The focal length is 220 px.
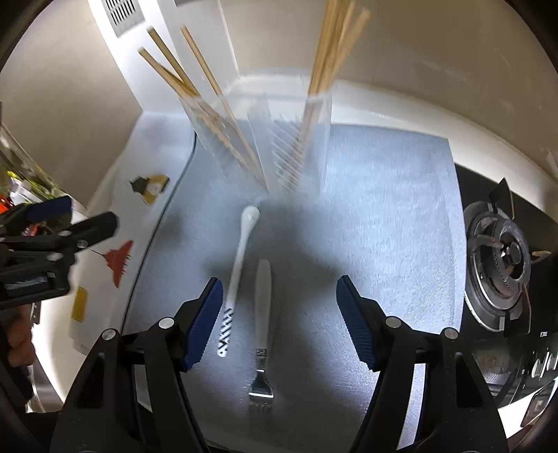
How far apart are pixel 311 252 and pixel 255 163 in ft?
0.38

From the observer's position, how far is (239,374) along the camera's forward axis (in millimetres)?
180

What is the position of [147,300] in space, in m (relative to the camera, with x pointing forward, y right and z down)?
(0.227, -0.166, 0.091)

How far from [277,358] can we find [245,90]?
17.36 inches

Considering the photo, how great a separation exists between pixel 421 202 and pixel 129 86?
49.4 centimetres

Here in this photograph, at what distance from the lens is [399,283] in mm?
189

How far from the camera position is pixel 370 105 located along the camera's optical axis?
1.038 ft

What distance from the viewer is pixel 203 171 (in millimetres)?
312

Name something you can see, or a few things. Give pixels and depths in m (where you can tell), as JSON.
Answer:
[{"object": "striped handle", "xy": [225, 330], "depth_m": 0.205}, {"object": "clear two-compartment utensil holder", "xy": [279, 147]}, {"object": "white-handled fork", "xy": [262, 306], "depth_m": 0.212}, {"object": "gas stove burner", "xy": [502, 264]}, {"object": "grey mat", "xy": [383, 226], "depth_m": 0.224}]

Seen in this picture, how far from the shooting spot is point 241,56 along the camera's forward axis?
1.002ft

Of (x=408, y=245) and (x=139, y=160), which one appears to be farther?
(x=139, y=160)

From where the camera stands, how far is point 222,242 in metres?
0.25

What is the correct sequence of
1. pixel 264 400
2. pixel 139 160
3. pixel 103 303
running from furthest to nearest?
pixel 139 160 > pixel 103 303 > pixel 264 400

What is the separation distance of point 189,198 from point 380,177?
0.27 meters

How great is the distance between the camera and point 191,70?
0.24 meters

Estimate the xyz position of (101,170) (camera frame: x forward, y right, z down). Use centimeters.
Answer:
(26.4, -30.0, -10.0)

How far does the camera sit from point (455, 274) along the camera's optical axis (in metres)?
0.16

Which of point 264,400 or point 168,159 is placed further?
point 168,159
